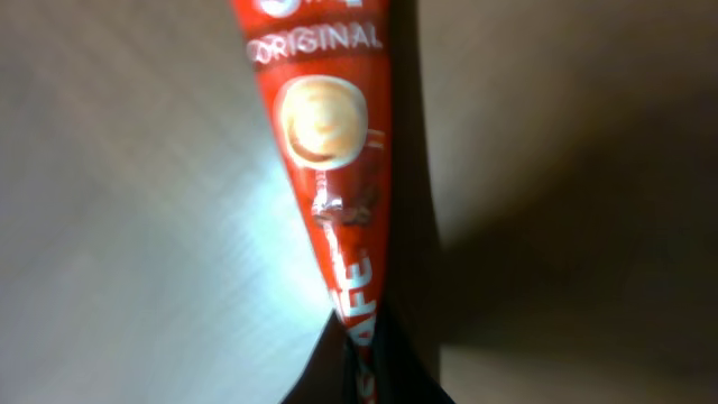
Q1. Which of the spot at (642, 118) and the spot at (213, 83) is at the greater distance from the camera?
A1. The spot at (213, 83).

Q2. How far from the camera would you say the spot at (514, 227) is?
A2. Roughly 0.078m.

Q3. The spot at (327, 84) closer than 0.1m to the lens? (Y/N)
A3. Y.

